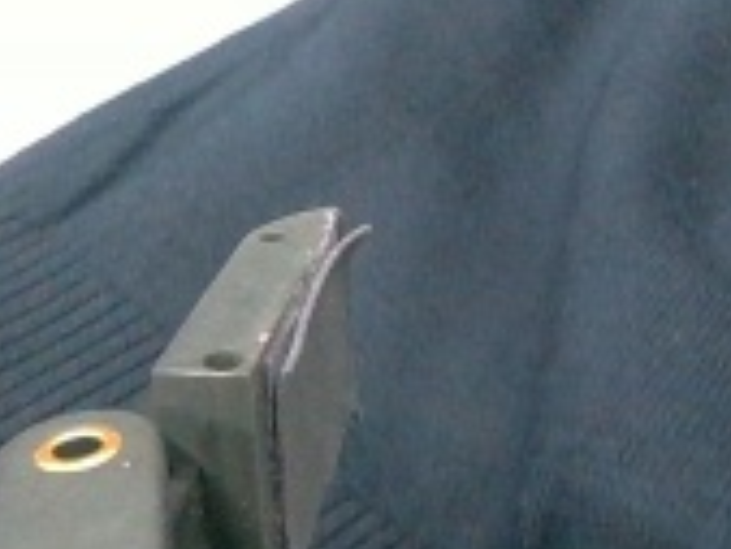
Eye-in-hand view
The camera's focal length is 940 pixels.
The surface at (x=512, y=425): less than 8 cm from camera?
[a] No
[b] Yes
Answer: a
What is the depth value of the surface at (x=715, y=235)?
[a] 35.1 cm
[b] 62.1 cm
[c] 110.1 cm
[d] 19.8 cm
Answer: d
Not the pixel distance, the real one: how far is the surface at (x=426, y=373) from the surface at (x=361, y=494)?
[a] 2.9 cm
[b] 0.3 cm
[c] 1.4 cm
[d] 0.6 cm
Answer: a
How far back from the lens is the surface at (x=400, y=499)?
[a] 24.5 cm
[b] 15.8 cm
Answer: b
